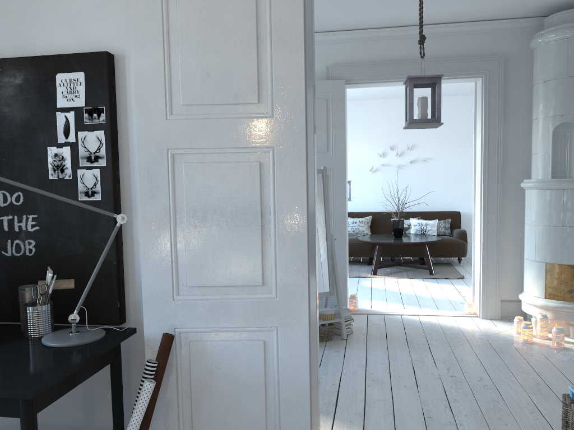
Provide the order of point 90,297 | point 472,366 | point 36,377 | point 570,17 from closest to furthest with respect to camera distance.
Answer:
point 36,377 → point 90,297 → point 472,366 → point 570,17

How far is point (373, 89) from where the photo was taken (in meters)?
7.82

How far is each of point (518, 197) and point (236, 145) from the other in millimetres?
3688

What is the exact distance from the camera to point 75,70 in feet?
6.88

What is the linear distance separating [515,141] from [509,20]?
1.10 metres

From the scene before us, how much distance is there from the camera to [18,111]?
2.15 meters

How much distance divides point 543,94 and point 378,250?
11.4 ft

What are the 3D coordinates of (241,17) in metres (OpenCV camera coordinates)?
(-0.18, -0.79, 1.90)

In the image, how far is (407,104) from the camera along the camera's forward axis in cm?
332

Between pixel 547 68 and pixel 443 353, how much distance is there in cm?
255

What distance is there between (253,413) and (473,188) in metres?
3.81

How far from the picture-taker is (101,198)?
2122 millimetres

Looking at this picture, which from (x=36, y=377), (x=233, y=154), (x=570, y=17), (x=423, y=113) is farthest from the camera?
(x=570, y=17)

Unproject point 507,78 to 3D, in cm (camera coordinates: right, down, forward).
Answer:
(207, -137, 468)

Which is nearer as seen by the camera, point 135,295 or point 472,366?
point 135,295

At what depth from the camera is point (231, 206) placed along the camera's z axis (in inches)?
77.3

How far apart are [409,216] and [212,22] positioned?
23.3 feet

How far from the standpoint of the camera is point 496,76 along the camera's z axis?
15.2ft

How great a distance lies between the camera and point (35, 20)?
2.17 metres

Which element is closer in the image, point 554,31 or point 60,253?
point 60,253

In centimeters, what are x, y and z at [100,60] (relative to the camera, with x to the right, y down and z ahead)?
(-78, -68, 207)

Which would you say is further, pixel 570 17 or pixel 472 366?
pixel 570 17

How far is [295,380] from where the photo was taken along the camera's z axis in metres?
2.02
